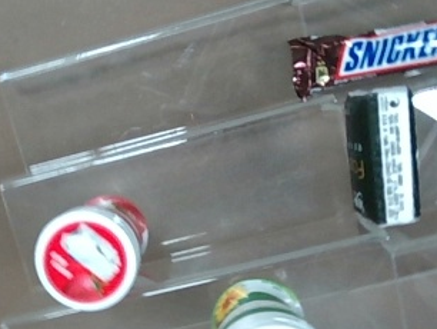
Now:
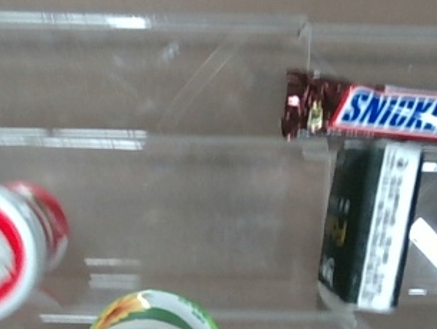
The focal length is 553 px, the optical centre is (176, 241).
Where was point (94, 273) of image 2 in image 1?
[175, 252]
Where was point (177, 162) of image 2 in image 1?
[217, 142]
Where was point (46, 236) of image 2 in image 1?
[135, 233]
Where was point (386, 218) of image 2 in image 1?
[392, 149]
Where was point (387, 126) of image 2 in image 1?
[385, 64]
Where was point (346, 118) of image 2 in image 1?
[348, 67]
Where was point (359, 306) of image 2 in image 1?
[388, 224]
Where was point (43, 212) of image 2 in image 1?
[126, 215]
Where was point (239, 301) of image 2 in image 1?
[298, 243]
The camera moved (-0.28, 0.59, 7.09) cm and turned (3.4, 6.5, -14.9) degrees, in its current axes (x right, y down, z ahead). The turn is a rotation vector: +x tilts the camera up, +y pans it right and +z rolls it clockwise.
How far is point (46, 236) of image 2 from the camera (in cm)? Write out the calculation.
Same point in image 1: (135, 233)
Lens distortion: small
With the camera's turn undone = (135, 233) rotated by (-3.4, -6.5, 14.9) degrees = (71, 247)
Parallax in x = 71 − 46 = 25 px
Pixels from centre = 71 − 176 = -105 px
Depth = (focal length × move right − pixels from centre × move ahead) ÷ parallax = (553 × (-0.28) − (-105) × 7.09) ÷ 25 = (-154.84 − (-744.45)) ÷ 25 = 589.61 ÷ 25 = 23.6 cm
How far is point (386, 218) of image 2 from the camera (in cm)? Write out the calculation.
Same point in image 1: (392, 149)
Lens distortion: small
With the camera's turn undone = (392, 149) rotated by (-3.4, -6.5, 14.9) degrees = (334, 233)
Parallax in x = 334 − 386 = -52 px
Pixels from centre = 334 − 176 = 158 px
Depth = (focal length × move right − pixels from centre × move ahead) ÷ parallax = (553 × (-0.28) − 158 × 7.09) ÷ (-52) = (-154.84 − 1120.22) ÷ (-52) = -1275.06 ÷ (-52) = 24.5 cm
